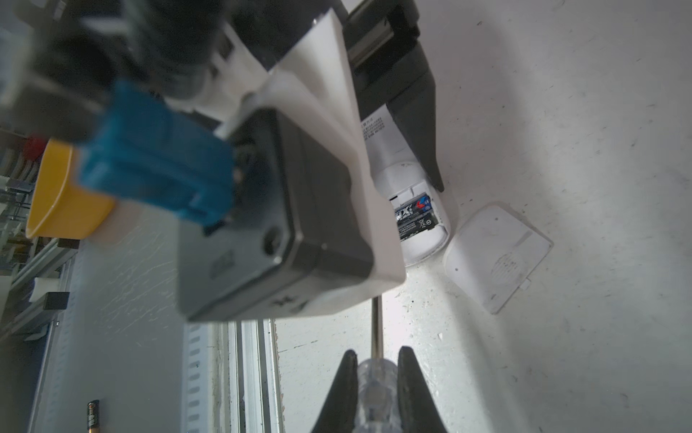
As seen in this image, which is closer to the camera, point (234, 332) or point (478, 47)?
point (478, 47)

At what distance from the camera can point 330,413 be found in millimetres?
63

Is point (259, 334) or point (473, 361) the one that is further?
point (259, 334)

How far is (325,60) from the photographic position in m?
0.076

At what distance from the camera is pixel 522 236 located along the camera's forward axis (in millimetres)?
135

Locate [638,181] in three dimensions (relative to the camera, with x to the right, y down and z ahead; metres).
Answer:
(0.137, -0.023, 0.122)

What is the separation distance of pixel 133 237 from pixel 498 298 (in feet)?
1.673

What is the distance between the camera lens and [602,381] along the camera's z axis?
112 mm

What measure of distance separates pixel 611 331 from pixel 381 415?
119 mm

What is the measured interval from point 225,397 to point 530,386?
245 mm

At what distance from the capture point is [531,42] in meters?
0.163

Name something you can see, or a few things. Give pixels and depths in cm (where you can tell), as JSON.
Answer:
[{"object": "yellow bowl", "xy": [63, 195]}, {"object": "loose battery", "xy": [94, 414], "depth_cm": 31.5}, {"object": "screwdriver", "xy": [376, 378]}]

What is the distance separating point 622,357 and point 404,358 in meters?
0.111

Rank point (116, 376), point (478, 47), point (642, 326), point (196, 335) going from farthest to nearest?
point (116, 376) → point (196, 335) → point (478, 47) → point (642, 326)

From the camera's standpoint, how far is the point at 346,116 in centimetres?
7.2

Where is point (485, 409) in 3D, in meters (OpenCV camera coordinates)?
(0.062, 0.091, 0.129)

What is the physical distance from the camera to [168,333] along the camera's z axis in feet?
0.919

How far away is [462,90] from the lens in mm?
178
